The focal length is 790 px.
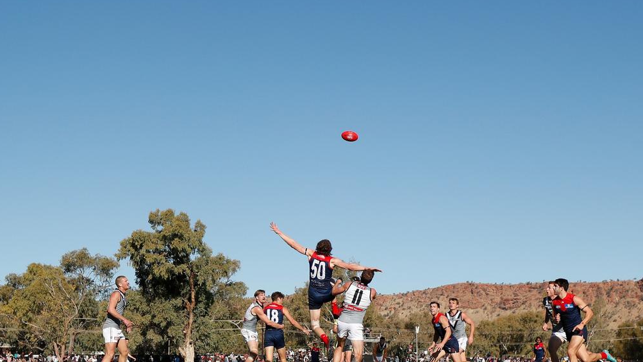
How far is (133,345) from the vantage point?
210 ft

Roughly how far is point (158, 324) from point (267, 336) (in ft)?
158

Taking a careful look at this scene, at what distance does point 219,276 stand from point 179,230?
5.24 m

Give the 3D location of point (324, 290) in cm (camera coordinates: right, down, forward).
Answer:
(7, 238, 1723)

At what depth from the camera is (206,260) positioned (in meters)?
67.5

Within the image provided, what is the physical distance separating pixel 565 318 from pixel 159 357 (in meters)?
52.2

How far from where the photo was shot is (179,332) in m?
64.9

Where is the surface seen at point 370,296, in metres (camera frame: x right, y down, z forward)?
(1.05, 2.46, 16.94)

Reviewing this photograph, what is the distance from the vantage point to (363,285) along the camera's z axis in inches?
667

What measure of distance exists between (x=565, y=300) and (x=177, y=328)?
50.5 m

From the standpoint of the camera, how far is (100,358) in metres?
71.0

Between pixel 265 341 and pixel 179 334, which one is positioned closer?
pixel 265 341

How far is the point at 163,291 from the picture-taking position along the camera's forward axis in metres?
67.1

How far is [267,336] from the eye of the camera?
1903cm

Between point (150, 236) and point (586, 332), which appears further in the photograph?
point (150, 236)

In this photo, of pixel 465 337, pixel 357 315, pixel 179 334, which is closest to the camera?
pixel 357 315

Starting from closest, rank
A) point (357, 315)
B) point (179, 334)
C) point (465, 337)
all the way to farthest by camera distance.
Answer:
point (357, 315) < point (465, 337) < point (179, 334)

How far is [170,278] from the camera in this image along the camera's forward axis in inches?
2640

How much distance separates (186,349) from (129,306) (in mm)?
5873

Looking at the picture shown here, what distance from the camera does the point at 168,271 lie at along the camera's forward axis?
6607 centimetres

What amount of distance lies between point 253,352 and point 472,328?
640 cm

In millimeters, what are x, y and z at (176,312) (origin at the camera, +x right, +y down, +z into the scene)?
(-12130, 10988, 66191)

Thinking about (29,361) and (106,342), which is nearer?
(106,342)
